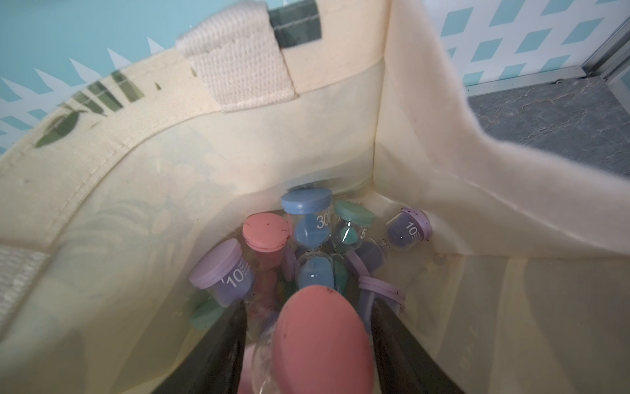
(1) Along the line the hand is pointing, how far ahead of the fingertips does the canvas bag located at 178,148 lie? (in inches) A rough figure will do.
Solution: Around 2 in forward.
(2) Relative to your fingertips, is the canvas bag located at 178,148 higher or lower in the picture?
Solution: The canvas bag located at 178,148 is higher in the picture.
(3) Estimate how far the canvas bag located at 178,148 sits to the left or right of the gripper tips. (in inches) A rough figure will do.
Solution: For the canvas bag located at 178,148: 3 in left.
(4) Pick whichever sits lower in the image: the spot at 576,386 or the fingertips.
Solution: The spot at 576,386 is lower in the image.
